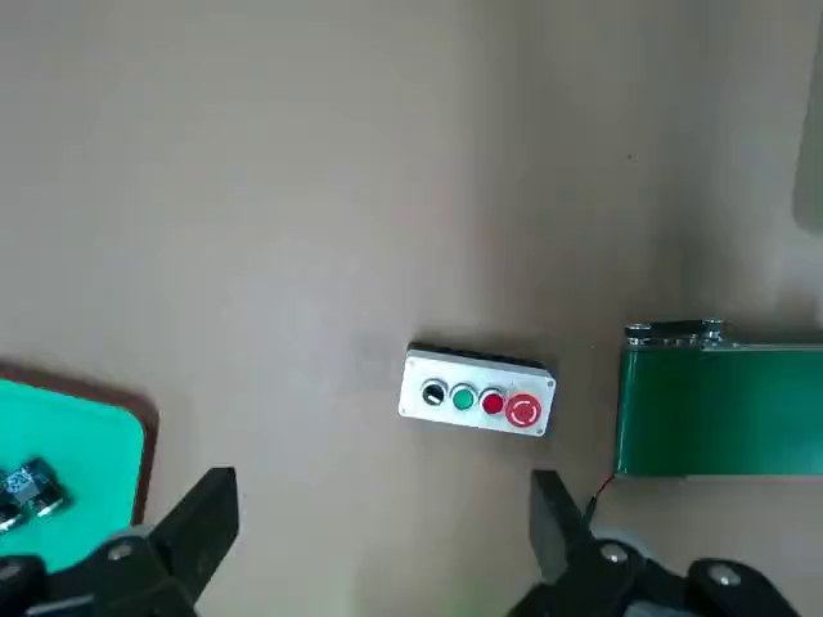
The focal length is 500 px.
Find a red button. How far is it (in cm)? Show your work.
Position in the image: (524, 410)
Endpoints: (506, 410), (540, 410)
Size in the image = 540 - 506 = 34 px
True size ≈ 3.8 cm
Distance from the camera = focal length · true size / size in the image = 500 · 3.8 / 34 = 55.9 cm
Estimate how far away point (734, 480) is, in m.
0.65
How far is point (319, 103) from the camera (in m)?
0.56
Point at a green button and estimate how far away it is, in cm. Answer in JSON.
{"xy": [464, 399], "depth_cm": 55.2}
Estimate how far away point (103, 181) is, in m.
0.58
